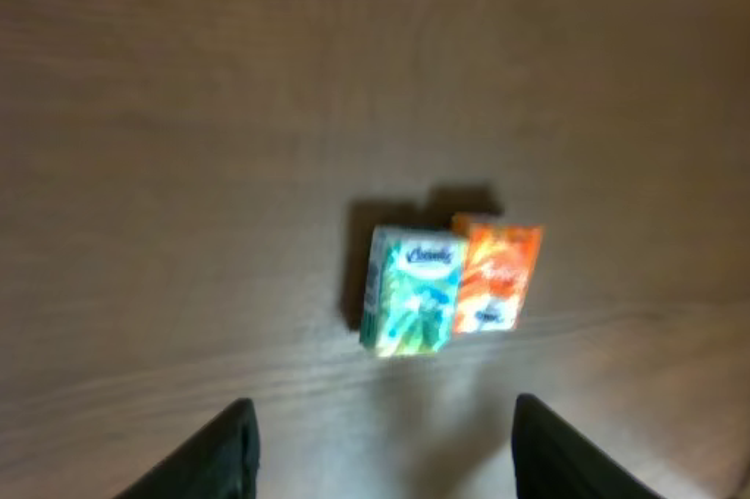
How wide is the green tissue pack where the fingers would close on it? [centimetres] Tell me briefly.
Approximately 5.4 cm.
